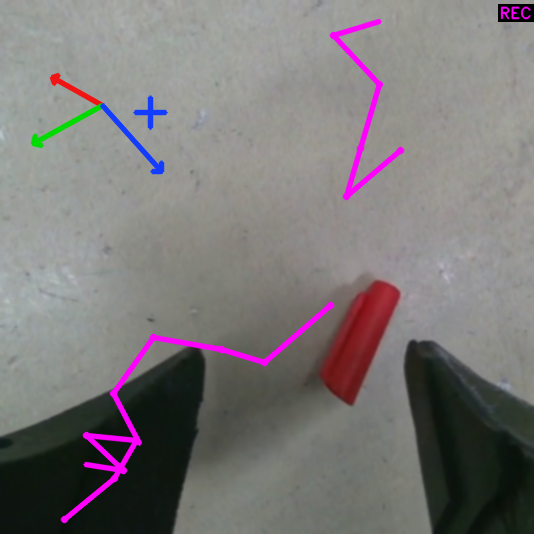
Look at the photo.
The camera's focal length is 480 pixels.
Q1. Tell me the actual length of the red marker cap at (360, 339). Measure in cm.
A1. 4.3 centimetres

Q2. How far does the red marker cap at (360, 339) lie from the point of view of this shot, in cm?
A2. 16.7 centimetres

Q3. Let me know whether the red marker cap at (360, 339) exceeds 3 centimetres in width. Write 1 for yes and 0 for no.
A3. 0

